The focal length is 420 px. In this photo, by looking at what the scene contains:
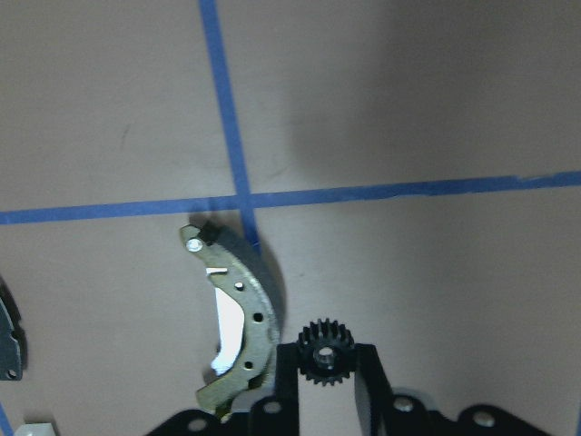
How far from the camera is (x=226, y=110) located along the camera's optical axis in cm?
26.2

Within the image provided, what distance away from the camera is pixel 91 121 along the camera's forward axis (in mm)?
269

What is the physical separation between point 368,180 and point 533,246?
4.76 inches

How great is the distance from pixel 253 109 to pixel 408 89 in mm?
94

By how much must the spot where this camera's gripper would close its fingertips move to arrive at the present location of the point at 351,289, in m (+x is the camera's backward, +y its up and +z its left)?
(-0.140, 0.008, -0.030)

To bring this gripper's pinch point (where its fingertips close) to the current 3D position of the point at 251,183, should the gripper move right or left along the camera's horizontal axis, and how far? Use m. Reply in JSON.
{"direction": "left", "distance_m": 0.040}

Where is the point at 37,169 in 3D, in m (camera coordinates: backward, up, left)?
(-0.282, 0.034, 0.171)

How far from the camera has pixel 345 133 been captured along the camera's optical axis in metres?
0.26

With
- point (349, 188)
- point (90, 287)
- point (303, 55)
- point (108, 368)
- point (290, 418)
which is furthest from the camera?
point (108, 368)

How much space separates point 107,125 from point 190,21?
0.08 metres

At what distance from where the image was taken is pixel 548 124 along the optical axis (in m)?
0.25

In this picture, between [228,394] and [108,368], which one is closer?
[228,394]

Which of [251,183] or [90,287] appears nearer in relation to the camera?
[251,183]

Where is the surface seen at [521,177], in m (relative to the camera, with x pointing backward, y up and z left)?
(-0.266, 0.027, -0.145)

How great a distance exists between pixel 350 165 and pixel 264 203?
62 millimetres

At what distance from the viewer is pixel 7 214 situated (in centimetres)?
29.5

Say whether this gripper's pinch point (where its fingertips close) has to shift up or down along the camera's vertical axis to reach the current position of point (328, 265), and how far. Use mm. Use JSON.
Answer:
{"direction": "up", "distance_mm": 25}

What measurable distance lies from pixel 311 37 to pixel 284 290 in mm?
168

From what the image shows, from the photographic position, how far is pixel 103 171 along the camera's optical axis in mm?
280

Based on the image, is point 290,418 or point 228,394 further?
point 228,394

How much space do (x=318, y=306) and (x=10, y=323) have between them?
0.764 feet

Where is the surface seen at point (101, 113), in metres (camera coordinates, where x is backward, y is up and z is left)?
(-0.267, 0.068, 0.122)

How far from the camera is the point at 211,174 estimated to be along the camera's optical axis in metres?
0.28

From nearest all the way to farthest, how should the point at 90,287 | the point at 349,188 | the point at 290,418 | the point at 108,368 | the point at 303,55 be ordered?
1. the point at 290,418
2. the point at 303,55
3. the point at 349,188
4. the point at 90,287
5. the point at 108,368

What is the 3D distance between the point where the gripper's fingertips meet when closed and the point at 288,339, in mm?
162

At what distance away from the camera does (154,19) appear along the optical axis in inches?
9.70

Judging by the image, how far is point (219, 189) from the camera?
0.28 m
